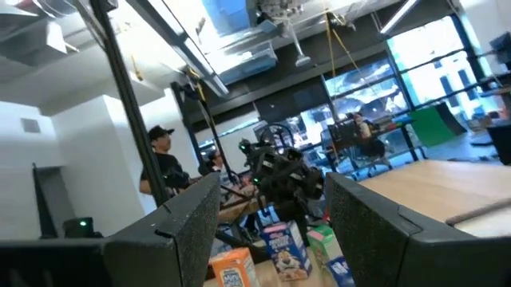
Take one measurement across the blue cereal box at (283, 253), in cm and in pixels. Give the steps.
True size: about 8.0 cm
Endpoints: (272, 258), (304, 246)
Apparent size = sqrt((304 - 272)^2 + (258 - 246)^2) = 34 px
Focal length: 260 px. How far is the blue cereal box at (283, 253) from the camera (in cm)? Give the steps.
Depth = focal length * true size / apparent size = 260 * 8.0 / 34 = 61.2 cm
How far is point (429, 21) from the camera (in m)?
4.410
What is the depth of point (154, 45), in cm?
312.6
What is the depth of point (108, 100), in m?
3.526
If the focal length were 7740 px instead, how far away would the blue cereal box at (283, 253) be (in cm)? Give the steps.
Depth = focal length * true size / apparent size = 7740 * 8.0 / 34 = 1821.2 cm
